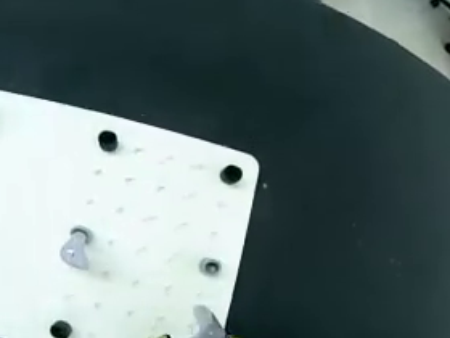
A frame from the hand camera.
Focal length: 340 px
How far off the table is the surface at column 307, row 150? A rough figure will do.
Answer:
It's 0 cm up.
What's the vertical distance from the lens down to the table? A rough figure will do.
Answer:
It's 22 cm up.
